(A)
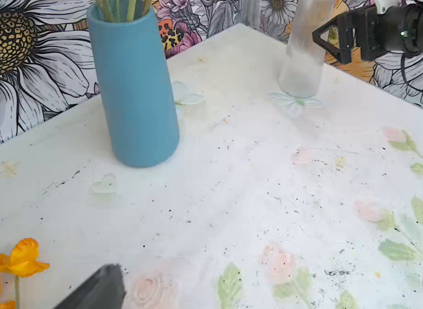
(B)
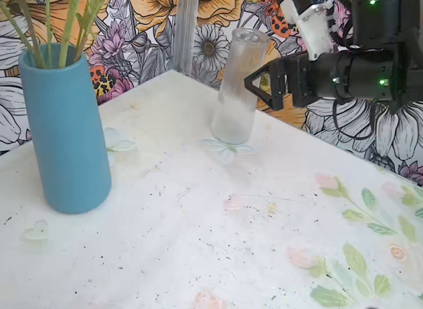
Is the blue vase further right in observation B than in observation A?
no
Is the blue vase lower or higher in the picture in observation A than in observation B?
higher
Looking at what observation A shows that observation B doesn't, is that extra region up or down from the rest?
down
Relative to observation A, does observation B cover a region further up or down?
up
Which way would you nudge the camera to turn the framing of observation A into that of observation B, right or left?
right
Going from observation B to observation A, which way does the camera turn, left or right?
left
